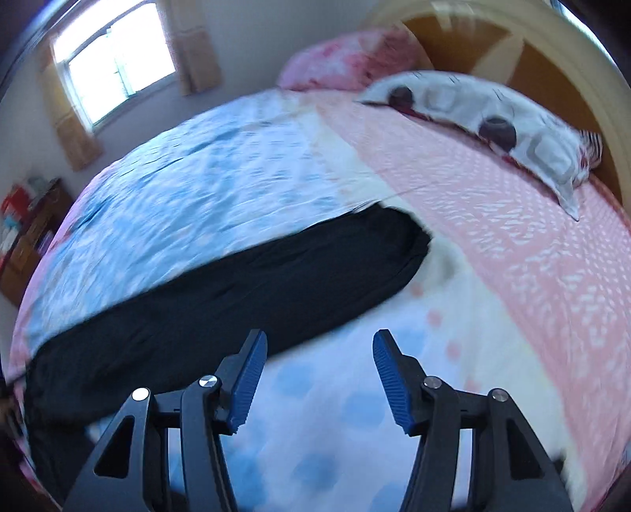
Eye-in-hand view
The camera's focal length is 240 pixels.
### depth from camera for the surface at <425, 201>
27.8 centimetres

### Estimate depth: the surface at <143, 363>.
20.4 centimetres

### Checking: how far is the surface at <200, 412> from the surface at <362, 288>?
16.9 centimetres

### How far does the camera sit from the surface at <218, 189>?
38.6 centimetres

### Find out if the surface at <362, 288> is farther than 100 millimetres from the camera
yes

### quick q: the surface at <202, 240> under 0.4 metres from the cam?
yes

